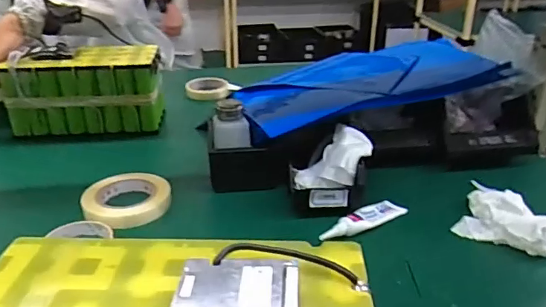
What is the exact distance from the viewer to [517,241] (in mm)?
553

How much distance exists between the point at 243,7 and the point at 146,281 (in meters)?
2.687

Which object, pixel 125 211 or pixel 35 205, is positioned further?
pixel 35 205

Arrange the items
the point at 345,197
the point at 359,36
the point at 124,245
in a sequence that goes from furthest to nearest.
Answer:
the point at 359,36 → the point at 345,197 → the point at 124,245

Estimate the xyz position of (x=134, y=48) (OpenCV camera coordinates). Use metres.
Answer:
(-0.271, -0.204, 0.942)

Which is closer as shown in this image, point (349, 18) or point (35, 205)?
point (35, 205)

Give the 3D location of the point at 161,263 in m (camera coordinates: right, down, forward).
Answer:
(-0.082, 0.081, 0.357)

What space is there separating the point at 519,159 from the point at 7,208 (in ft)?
2.648

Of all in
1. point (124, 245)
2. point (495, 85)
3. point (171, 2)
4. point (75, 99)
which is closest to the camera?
point (124, 245)

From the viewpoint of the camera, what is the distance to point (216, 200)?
74.7 cm

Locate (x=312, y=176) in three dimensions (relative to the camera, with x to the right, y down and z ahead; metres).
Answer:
(0.058, 0.033, 0.701)

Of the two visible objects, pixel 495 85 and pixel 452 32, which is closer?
pixel 495 85

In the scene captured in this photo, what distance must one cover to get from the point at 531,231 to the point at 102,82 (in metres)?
0.709

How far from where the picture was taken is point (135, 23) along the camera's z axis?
1.241 m

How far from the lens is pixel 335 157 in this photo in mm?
675

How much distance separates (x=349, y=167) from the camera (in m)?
0.654

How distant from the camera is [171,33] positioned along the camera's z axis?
5.673 feet

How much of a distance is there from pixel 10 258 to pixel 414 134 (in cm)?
59.6

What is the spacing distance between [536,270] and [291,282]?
14.55 inches

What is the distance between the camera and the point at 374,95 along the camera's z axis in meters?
0.712

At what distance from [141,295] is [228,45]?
8.197 ft

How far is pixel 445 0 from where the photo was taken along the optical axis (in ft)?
7.898

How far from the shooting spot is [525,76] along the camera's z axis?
72.0cm
